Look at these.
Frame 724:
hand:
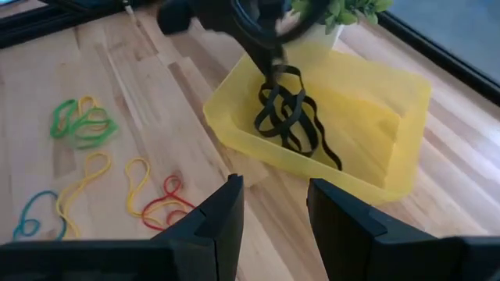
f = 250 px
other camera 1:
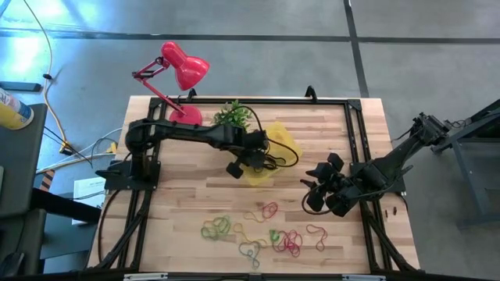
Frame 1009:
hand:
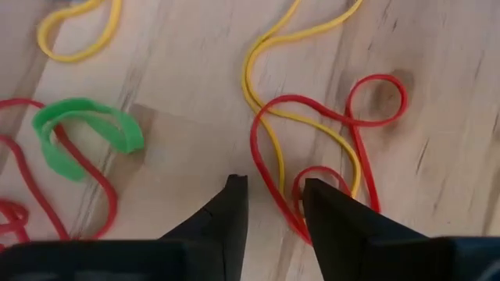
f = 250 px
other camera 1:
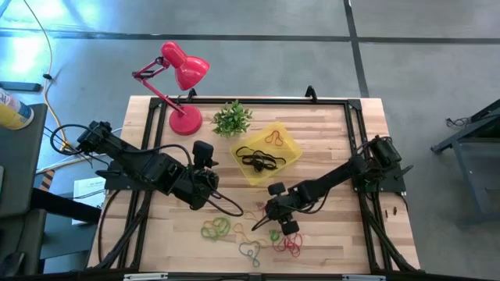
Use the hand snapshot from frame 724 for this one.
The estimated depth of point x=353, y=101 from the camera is 40.9 centimeters.
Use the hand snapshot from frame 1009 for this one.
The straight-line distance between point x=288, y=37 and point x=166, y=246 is 10.7 centimeters.
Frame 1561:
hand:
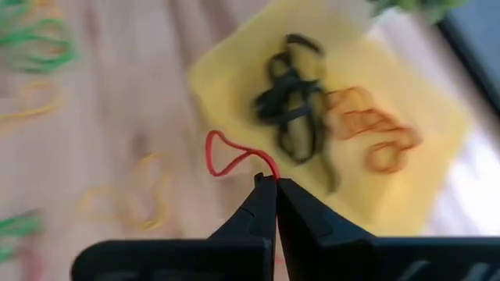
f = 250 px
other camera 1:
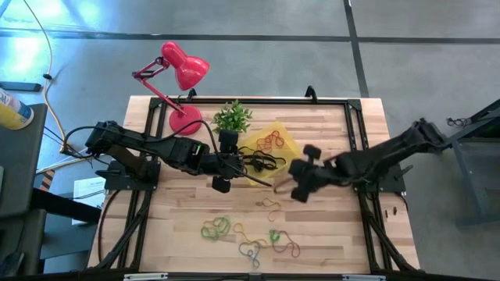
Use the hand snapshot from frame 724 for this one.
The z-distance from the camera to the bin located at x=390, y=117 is 39.1 centimeters.
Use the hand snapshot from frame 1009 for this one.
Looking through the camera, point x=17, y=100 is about 11.3 centimeters away.
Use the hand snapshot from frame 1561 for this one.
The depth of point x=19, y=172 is 24.7 centimeters.
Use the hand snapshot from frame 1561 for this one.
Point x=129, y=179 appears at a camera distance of 26.1 centimeters.
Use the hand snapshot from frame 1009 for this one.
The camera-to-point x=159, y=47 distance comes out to 11.7 centimeters.
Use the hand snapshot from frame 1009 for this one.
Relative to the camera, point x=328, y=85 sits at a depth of 11.7 centimeters.
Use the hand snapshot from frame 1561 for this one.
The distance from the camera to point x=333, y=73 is 34.7 centimeters.
